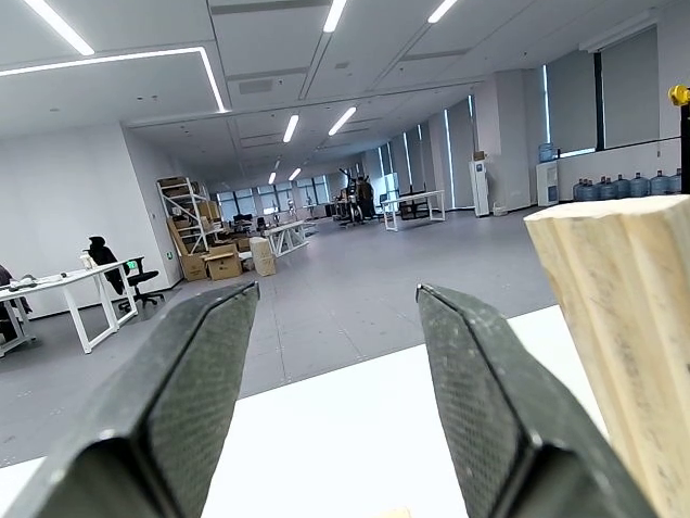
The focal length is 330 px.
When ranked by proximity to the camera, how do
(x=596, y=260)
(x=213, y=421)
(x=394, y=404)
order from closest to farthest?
(x=213, y=421) < (x=596, y=260) < (x=394, y=404)

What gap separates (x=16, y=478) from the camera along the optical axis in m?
0.364

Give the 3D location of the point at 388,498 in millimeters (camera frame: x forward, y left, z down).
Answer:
(268, -37, 203)

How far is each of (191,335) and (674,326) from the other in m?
0.130

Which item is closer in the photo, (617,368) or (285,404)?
(617,368)

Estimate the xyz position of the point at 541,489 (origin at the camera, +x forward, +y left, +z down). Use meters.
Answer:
(0.048, -0.030, 0.035)

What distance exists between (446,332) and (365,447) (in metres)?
0.309

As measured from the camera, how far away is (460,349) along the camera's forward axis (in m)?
0.069

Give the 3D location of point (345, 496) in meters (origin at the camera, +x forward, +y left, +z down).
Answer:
(0.277, -0.001, 0.208)

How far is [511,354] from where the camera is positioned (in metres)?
0.060

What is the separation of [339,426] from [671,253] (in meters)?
0.353

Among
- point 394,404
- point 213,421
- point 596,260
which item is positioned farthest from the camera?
point 394,404

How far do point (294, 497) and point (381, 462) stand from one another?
8.6 centimetres

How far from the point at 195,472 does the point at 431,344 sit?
60 millimetres

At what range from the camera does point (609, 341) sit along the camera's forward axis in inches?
4.57

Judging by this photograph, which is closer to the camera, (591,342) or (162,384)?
(162,384)

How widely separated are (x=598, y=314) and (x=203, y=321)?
0.128 metres

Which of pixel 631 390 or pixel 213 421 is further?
pixel 631 390

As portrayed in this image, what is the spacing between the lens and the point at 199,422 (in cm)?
6.3

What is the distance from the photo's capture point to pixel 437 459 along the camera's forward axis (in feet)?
0.978

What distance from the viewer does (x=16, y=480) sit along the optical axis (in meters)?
0.362

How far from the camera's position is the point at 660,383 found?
105 mm

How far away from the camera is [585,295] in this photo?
0.383 feet
